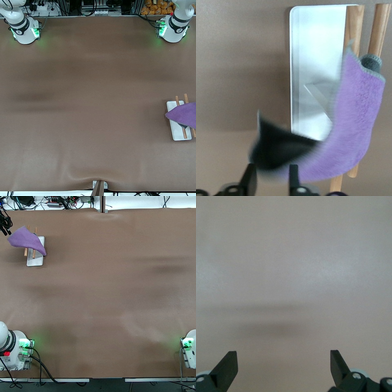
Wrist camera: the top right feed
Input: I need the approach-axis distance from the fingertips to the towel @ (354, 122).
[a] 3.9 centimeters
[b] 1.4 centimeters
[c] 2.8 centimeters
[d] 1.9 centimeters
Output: [a] 3.9 centimeters
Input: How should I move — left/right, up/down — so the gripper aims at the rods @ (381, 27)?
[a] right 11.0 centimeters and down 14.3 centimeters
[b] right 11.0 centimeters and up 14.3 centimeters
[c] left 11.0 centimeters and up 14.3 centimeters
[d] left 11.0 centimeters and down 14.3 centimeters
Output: [b] right 11.0 centimeters and up 14.3 centimeters
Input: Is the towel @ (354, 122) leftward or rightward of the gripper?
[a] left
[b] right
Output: [b] right
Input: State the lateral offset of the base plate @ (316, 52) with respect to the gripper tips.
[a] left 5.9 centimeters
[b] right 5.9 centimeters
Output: [b] right 5.9 centimeters
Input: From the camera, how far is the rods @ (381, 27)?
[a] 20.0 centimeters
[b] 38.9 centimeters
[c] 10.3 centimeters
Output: [a] 20.0 centimeters
